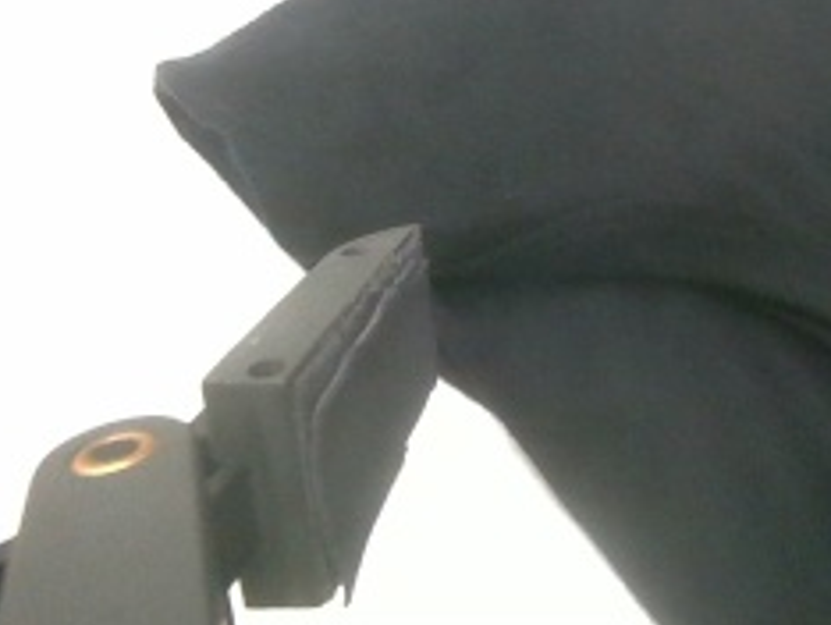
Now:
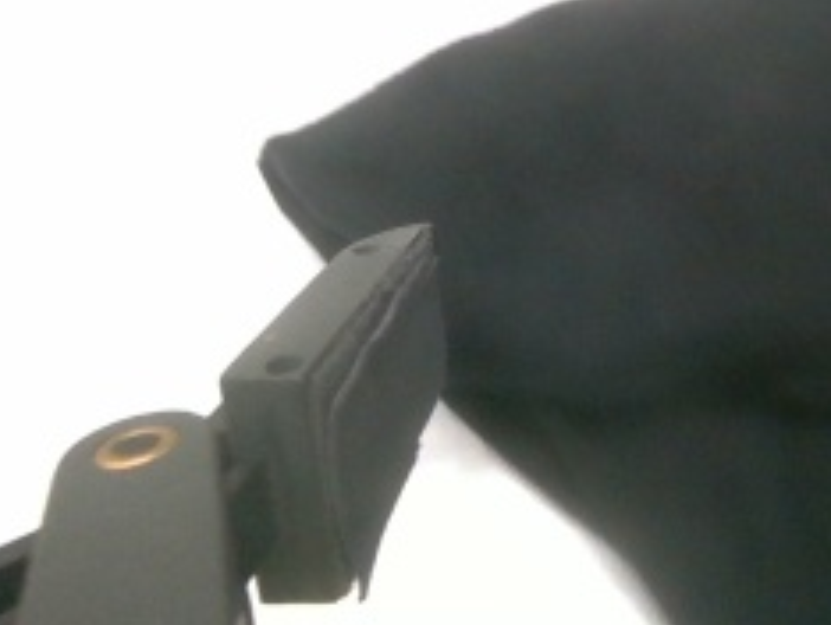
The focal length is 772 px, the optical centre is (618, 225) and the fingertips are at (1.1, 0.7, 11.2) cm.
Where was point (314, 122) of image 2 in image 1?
[210, 48]
